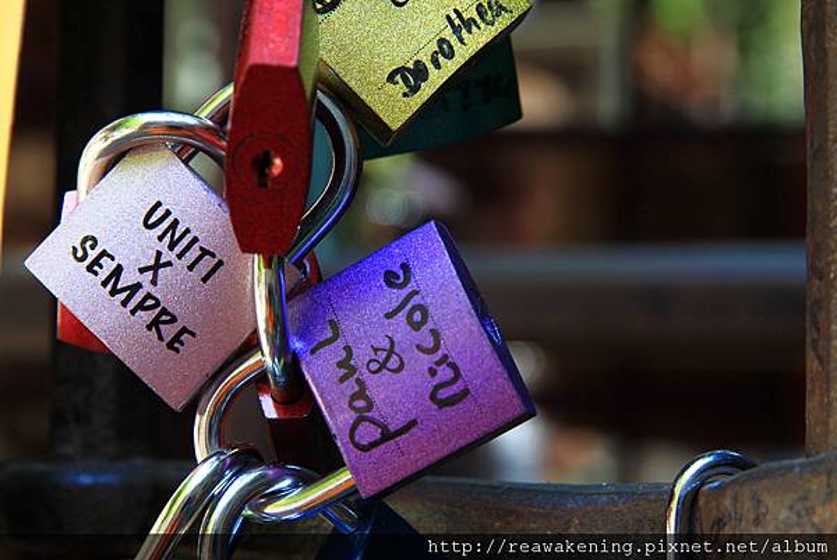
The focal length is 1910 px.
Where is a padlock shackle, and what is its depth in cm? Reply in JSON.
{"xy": [341, 162], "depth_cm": 36.5}
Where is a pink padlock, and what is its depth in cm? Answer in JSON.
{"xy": [152, 273], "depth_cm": 36.1}
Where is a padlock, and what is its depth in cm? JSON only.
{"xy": [389, 370], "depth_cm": 34.1}
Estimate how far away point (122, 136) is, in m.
0.359
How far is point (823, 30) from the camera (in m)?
0.326
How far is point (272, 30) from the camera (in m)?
0.306
